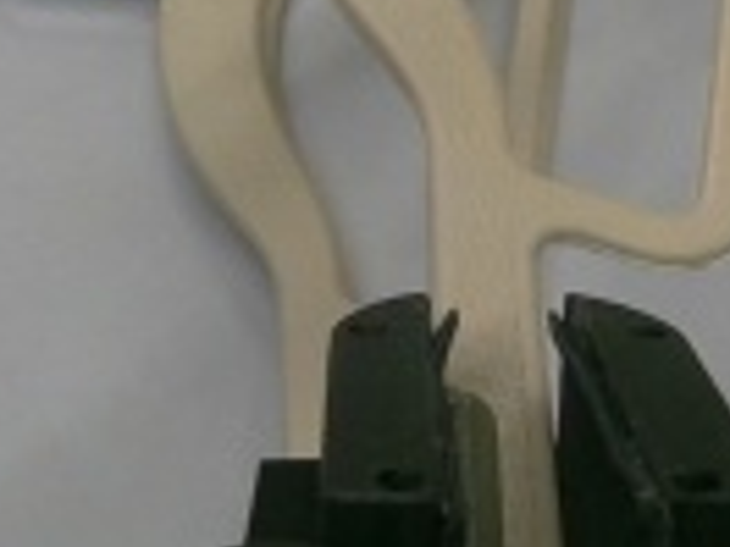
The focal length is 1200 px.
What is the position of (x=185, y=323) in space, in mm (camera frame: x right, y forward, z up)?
(-29, 191, -8)

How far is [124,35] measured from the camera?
22.9cm

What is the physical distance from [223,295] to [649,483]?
0.405 feet

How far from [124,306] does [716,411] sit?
12.6 centimetres

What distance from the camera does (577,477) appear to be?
0.295 feet

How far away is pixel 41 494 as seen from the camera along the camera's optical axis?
6.93 inches

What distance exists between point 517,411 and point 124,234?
118mm

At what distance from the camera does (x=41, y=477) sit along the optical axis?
178 mm

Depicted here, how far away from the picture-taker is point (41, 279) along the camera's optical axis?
0.198m

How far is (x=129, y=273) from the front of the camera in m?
0.197

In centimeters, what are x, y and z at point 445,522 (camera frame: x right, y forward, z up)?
(0.5, 7.6, -1.6)

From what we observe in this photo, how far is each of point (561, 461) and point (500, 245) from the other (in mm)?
22

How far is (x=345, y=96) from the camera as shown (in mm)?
216

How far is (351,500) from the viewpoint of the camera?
7.5 cm

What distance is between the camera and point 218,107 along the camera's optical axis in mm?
211

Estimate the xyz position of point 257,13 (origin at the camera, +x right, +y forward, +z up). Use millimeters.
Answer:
(-20, 224, 48)
